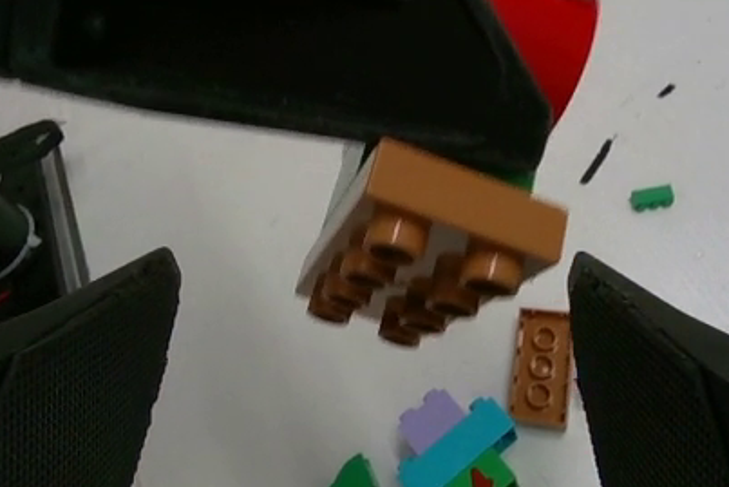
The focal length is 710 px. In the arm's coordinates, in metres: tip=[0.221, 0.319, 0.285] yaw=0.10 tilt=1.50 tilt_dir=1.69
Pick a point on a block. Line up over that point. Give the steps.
Block: at (541, 361)
Where the gripper would land: (370, 268)
Gap right in the picture ≈ 0.034 m
Gap up in the picture ≈ 0.075 m, ignoring height (the point only appears below the landing spot because of the viewpoint)
Picture right, in the arm's axes = (cos(yaw), sin(yaw)) = (cos(0.10), sin(0.10)) = (0.995, 0.100)
Picture up, in the arm's axes = (-sin(yaw), cos(yaw)) = (-0.100, 0.995)
Move = gap right · picture right + gap up · picture up = 0.034 · (0.995, 0.100) + 0.075 · (-0.100, 0.995) = (0.026, 0.078) m
Goal = tip + move = (0.221, 0.319) + (0.026, 0.078) = (0.247, 0.397) m
Distance to move = √(0.026² + 0.078²) = 0.082 m
Lined up before the move (within 0.02 m)? 0.082 ≥ 0.02, so no
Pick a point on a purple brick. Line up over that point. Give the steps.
Purple brick: at (426, 422)
Where the gripper would land: (370, 268)
Gap right in the picture ≈ -0.028 m, ignoring height (the point only appears right of the landing spot because of the viewpoint)
Gap up in the picture ≈ 0.038 m, ignoring height (the point only appears below the landing spot because of the viewpoint)
Picture right, in the arm's axes = (cos(yaw), sin(yaw)) = (cos(0.10), sin(0.10)) = (0.995, 0.100)
Picture up, in the arm's axes = (-sin(yaw), cos(yaw)) = (-0.100, 0.995)
Move = gap right · picture right + gap up · picture up = -0.028 · (0.995, 0.100) + 0.038 · (-0.100, 0.995) = (-0.032, 0.035) m
Goal = tip + move = (0.221, 0.319) + (-0.032, 0.035) = (0.189, 0.354) m
Distance to move = √((-0.032)² + 0.035²) = 0.047 m
Lined up before the move (within 0.02 m)? 0.047 ≥ 0.02, so no
